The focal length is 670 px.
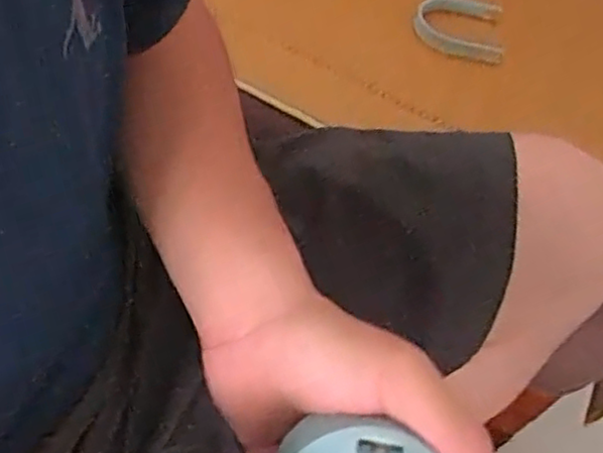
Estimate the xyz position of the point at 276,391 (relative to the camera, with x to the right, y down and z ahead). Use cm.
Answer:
(-1.2, 7.4, 31.0)

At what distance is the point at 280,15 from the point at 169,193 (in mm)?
748

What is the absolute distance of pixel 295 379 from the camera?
0.303 meters

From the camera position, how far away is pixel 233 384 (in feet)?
1.068

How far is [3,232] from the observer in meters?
0.329

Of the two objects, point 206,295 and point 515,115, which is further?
point 515,115

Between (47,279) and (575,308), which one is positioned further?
(575,308)

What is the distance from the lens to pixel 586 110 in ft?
4.011

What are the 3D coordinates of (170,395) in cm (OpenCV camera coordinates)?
(-8.4, 10.8, 43.4)

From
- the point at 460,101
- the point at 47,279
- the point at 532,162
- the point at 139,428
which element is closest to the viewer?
the point at 47,279

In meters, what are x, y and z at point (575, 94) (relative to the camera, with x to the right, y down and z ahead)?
(0.476, -0.236, 1.259)

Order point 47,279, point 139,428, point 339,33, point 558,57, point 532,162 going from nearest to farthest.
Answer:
point 47,279 → point 139,428 → point 532,162 → point 339,33 → point 558,57

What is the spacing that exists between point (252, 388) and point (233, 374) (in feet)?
0.039

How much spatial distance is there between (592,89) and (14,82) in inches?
43.58

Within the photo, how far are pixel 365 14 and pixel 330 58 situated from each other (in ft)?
0.266

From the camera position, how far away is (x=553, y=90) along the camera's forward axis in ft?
4.300

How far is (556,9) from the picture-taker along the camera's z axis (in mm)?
1268

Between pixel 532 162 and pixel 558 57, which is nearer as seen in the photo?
pixel 532 162

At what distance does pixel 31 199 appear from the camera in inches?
13.30

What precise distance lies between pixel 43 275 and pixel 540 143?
33.6 cm

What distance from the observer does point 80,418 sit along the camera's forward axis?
0.365m

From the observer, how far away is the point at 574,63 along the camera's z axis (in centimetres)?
126.2

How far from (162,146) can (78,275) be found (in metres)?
0.083
